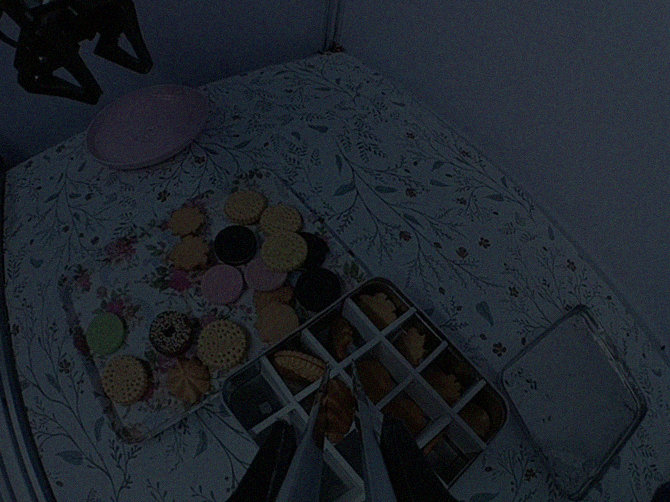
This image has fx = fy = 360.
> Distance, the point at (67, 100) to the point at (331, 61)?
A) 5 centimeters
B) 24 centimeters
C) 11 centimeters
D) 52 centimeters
D
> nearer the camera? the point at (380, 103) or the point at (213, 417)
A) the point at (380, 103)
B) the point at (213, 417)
B
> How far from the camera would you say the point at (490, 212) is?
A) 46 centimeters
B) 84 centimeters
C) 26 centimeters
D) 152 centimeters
A
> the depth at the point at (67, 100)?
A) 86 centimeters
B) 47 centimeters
B
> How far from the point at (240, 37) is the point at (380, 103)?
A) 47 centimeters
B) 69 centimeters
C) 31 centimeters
C
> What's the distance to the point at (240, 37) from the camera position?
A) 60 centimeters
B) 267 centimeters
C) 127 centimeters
A
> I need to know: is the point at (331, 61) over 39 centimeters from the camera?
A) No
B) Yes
B
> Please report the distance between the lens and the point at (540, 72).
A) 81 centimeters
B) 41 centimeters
B
